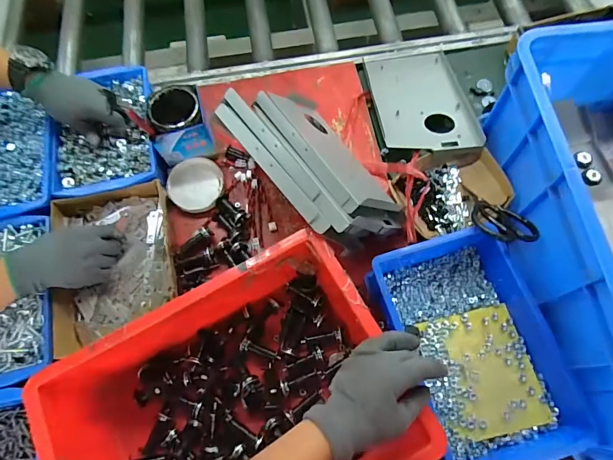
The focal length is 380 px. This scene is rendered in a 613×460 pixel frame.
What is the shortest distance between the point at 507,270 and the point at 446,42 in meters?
0.520

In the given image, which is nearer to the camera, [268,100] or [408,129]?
[268,100]

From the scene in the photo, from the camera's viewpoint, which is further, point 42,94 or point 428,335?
point 42,94

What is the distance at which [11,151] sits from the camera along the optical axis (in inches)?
26.51

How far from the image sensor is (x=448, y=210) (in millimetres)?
655

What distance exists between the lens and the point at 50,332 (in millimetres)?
555

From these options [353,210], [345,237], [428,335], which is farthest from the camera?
[345,237]

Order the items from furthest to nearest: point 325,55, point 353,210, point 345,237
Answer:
point 325,55
point 345,237
point 353,210

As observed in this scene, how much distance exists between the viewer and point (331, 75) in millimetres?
777

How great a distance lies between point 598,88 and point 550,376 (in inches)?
18.31

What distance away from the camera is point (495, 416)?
52.3 centimetres

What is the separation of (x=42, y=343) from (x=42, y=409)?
0.428 feet

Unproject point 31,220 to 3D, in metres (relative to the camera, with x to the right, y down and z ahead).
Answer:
(-0.449, -0.016, 0.624)

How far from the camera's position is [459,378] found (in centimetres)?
54.3

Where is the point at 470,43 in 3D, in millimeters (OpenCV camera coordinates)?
(344, -392, 802)

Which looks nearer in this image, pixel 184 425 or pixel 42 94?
pixel 184 425

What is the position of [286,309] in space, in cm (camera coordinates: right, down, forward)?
(-3.2, 12.5, 60.4)

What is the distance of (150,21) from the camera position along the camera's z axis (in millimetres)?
1127

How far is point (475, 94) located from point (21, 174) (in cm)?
84.1

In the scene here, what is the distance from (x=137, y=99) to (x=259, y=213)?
32.0 centimetres

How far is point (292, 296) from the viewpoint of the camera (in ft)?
1.999

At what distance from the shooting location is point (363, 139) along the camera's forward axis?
2.387 ft

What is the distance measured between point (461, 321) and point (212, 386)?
1.261 feet
